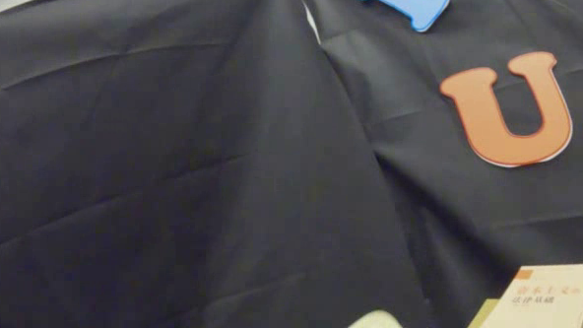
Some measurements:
Question: What's the z-distance of the surface at [504, 121] from the camera? Roughly is fine. Use a full sentence.
Answer: The distance from the camera to the surface at [504, 121] is 68cm.

Question: From the camera, how far is the surface at [148, 186]? Roughly is fine. Tell me briefly.
Answer: From the lens, the surface at [148, 186] is about 70cm away.

Question: which is deeper the surface at [201, 9] or the surface at [577, 142]
Use a full sentence.
Answer: Comparing the surface at [201, 9] with the surface at [577, 142], the object at greater depth is the surface at [201, 9].

